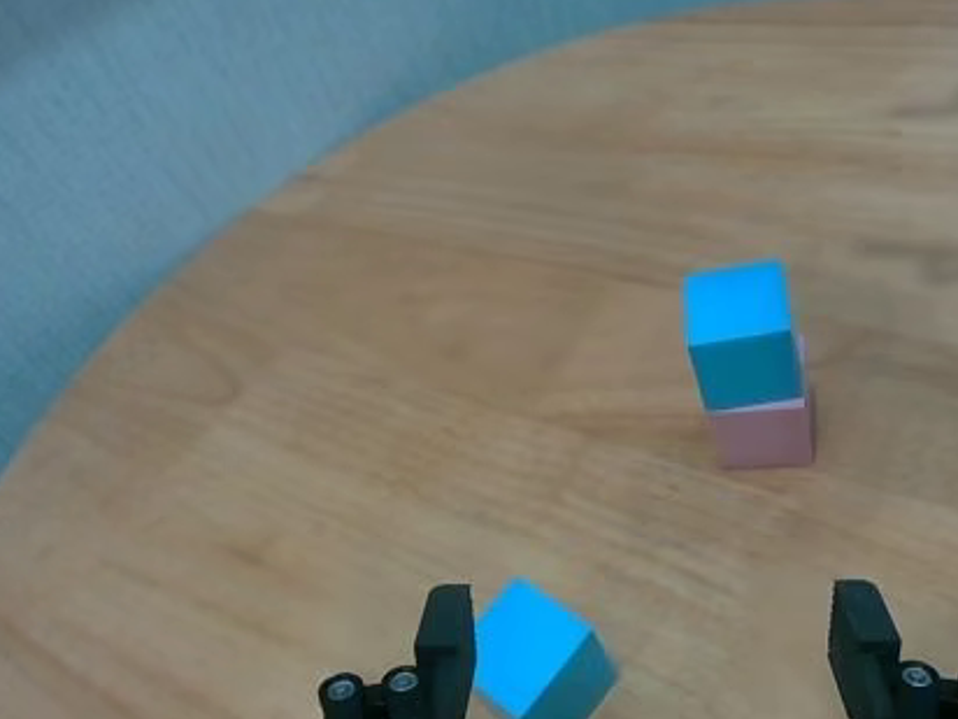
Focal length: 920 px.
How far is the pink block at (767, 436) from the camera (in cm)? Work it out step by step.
Real size: about 3.1 cm
Edges: (717, 446), (813, 428)
Apparent size = sqrt((813 - 717)^2 + (446 - 428)^2) = 98 px
Distance = focal length * real size / apparent size = 920 * 3.1 / 98 = 29.1 cm
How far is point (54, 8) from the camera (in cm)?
40.4
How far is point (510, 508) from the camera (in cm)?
31.3
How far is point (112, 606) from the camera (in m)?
0.333
